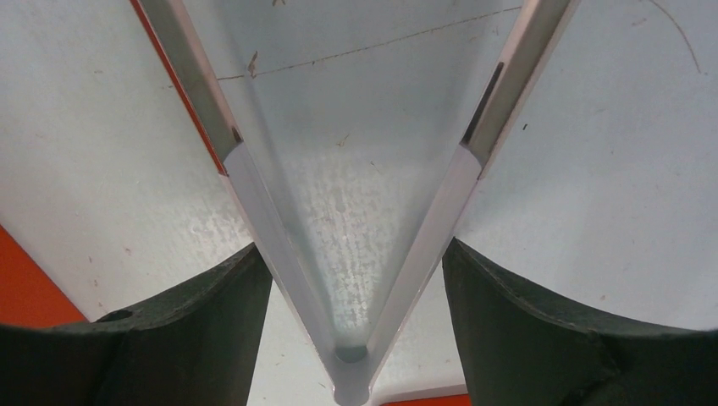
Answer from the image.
Depth of pixel (154, 239) from the viewer? Use a full sentence.
Relative to the camera, pixel (154, 239) sits at a depth of 149 millimetres.
Depth to pixel (435, 33), please. Use a full sentence.
The distance from the camera to pixel (435, 33) comes out to 107 millimetres.
Camera-to-pixel (449, 316) range? Use a full sentence.
The depth of pixel (449, 316) is 183 millimetres.
300 millimetres — is pixel (252, 102) closer than that to the camera?
yes
Pixel (121, 145) is how far from the camera? Use a full sentence.
Pixel (121, 145) has a depth from the camera of 124 millimetres.
From where this photo was taken, how far away is pixel (58, 212)? Use a full sentence.
From the lens, pixel (58, 212) is about 140 millimetres away.
is the camera less than 300 millimetres away from pixel (200, 153)
yes
how far apart pixel (200, 153) and pixel (154, 239)
Use a full sentence.
The distance from pixel (200, 153) to pixel (154, 239) is 49 millimetres.
